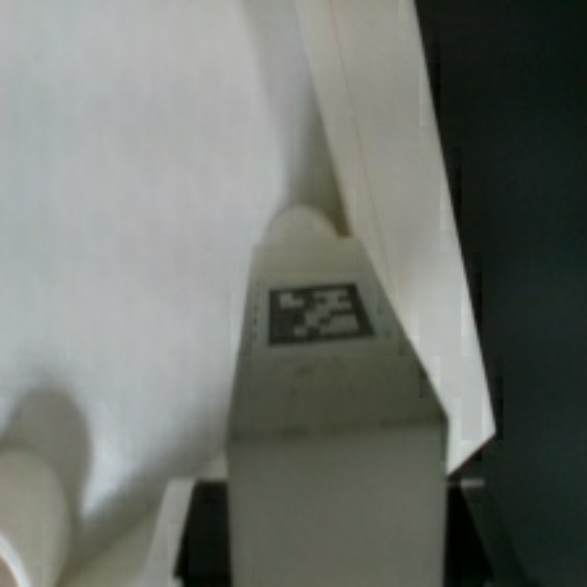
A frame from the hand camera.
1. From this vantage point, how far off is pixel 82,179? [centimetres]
13.5 cm
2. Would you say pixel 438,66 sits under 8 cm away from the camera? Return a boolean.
false
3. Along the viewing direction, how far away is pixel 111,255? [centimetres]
14.0 cm
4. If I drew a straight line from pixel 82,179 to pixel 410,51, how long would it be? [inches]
4.1 in
